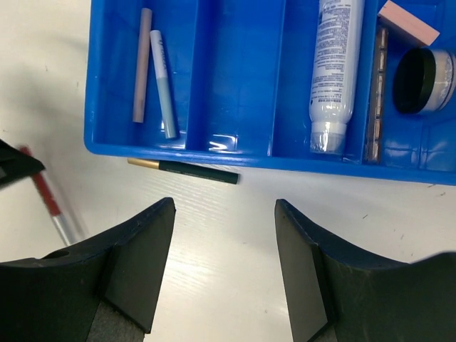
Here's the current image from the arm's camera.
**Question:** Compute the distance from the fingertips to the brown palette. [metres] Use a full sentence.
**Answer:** Right now, the brown palette is 0.195 m from the gripper tips.

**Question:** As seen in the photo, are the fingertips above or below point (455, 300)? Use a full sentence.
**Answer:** In the photo, the fingertips are above point (455, 300).

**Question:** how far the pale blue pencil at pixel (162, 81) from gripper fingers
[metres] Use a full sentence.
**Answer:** The pale blue pencil at pixel (162, 81) lies roughly 0.216 m from the fingertips.

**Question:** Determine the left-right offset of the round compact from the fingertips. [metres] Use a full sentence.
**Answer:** The lateral move that lines the hand up with the round compact is 0.172 m to the right.

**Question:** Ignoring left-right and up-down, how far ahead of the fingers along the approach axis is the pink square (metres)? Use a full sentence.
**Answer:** Along where the gripper points, the separation between its tips and the pink square is 0.162 m.

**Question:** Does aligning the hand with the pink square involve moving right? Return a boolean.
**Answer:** true

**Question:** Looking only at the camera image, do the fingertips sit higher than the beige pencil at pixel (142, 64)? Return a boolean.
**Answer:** False.

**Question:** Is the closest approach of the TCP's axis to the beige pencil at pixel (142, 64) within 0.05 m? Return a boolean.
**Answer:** false

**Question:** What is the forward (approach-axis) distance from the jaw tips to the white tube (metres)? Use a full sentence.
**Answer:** The white tube lies ahead of the gripper tips, along the gripper axis, by 0.165 m.

